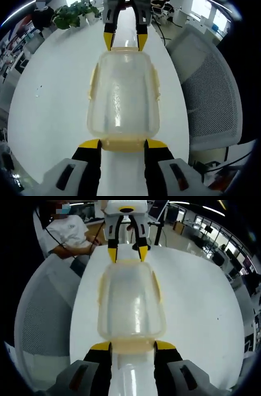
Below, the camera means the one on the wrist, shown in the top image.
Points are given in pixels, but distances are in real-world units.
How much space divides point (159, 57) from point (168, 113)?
0.222 m

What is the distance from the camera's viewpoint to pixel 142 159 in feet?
0.610

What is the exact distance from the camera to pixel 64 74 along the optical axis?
28.9cm

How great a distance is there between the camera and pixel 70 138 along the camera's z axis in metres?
0.200

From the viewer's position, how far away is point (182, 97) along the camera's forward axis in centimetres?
25.4

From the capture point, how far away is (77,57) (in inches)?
12.79

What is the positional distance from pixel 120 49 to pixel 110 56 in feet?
0.097

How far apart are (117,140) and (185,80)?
31.5 centimetres

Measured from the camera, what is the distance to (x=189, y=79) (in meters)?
0.277

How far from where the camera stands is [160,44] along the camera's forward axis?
14.40 inches

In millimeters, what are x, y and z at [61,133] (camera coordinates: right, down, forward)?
(-209, 110, 202)

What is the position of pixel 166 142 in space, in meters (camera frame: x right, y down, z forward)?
(0.095, 0.115, 0.203)

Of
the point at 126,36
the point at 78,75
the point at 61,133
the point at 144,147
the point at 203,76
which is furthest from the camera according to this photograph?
the point at 126,36

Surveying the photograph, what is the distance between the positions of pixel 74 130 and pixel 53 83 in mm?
231

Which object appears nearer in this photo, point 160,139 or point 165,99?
point 160,139

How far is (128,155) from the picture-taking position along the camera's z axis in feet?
0.627

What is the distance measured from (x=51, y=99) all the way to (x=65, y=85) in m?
0.080

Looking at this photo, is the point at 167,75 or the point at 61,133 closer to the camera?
the point at 61,133

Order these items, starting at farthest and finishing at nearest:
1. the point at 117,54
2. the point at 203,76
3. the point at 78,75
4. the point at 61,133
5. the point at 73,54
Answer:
the point at 73,54
the point at 78,75
the point at 203,76
the point at 61,133
the point at 117,54

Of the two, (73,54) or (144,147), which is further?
(73,54)

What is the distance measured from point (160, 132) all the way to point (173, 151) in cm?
7.1

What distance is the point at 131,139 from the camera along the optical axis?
0.361 feet

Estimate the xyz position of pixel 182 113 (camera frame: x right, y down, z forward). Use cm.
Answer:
(15.6, 4.5, 23.4)
